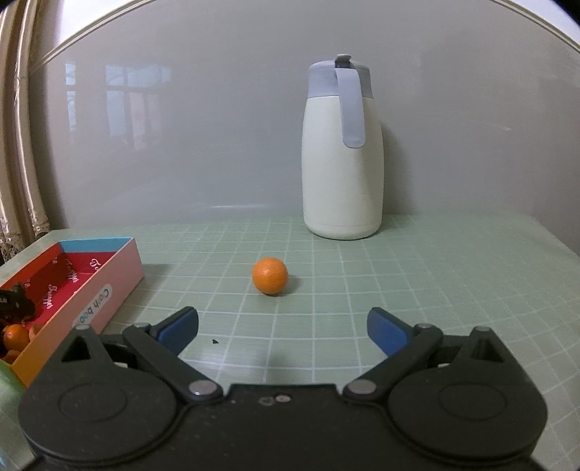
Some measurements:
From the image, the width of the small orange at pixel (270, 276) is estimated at 3.8cm.
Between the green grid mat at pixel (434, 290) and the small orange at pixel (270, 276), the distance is 18.6cm.
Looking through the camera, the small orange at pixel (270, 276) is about 27.4cm away.
